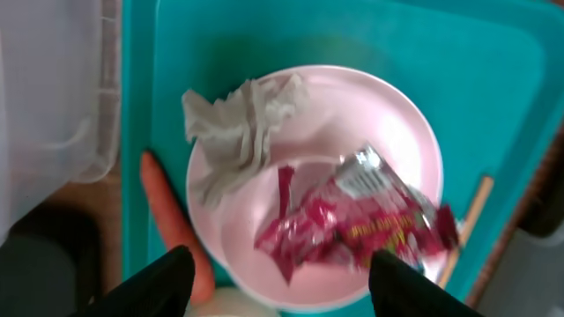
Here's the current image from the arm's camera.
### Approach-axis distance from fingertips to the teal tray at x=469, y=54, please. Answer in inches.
5.4 in.

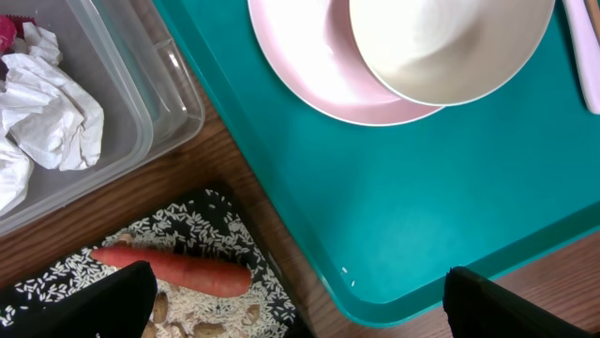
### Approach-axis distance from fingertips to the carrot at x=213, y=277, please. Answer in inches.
4.3 in.

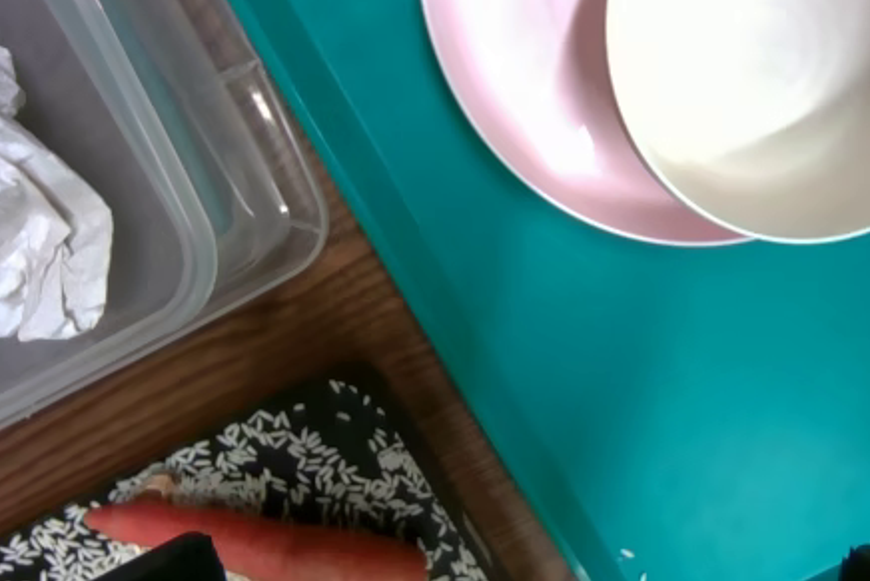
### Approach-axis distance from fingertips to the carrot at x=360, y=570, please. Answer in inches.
4.4 in.

